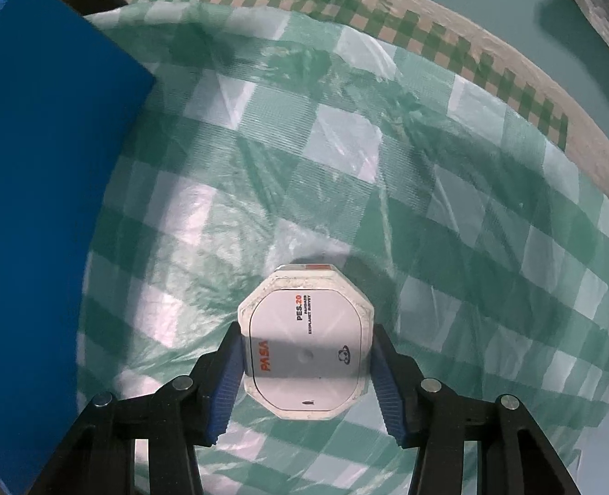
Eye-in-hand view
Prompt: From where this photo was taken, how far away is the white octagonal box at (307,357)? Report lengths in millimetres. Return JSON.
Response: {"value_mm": 104}

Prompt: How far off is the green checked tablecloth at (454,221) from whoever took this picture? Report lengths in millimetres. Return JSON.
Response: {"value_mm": 123}

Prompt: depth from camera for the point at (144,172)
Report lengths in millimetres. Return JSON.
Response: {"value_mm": 130}

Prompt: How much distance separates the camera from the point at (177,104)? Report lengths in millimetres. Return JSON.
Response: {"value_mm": 126}

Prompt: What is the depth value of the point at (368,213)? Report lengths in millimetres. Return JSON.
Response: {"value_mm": 126}

